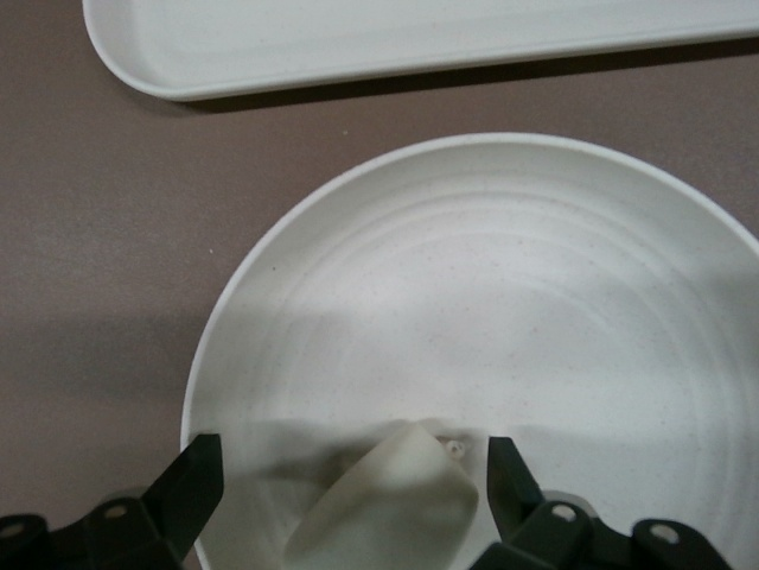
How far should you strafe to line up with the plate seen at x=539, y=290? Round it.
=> right 7 cm
